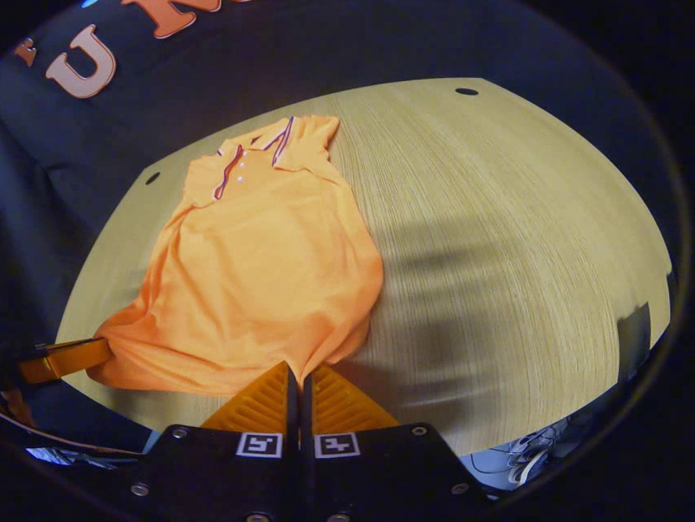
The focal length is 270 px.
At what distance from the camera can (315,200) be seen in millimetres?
274

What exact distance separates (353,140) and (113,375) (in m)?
0.461

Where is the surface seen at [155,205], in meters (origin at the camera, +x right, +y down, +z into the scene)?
(-0.363, -0.123, 0.391)

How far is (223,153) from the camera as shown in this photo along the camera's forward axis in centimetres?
41.9

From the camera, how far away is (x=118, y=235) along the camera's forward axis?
0.370m

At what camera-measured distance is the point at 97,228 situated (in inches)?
21.61

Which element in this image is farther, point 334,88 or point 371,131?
point 334,88

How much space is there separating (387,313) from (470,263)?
0.085 metres

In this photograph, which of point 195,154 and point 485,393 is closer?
point 485,393

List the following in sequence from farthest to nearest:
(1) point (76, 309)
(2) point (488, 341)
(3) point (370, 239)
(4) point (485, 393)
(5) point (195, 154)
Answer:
(5) point (195, 154), (1) point (76, 309), (3) point (370, 239), (2) point (488, 341), (4) point (485, 393)

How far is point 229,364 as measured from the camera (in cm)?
17.8

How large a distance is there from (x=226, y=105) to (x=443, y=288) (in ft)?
2.224

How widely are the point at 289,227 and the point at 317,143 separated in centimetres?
17.8

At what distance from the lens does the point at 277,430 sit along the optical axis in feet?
0.255

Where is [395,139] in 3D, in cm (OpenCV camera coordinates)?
(7.7, -19.4, 33.3)

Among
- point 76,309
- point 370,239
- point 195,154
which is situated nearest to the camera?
point 370,239

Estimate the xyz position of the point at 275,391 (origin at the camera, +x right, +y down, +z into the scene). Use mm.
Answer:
(-32, 72, 109)

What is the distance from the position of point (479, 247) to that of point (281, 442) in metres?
0.214

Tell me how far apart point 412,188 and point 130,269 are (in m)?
0.407

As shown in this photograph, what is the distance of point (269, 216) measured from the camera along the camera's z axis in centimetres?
27.4

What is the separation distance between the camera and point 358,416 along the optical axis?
92 millimetres

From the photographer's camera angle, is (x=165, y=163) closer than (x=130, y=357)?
No

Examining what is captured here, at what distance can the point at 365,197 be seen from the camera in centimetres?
27.1
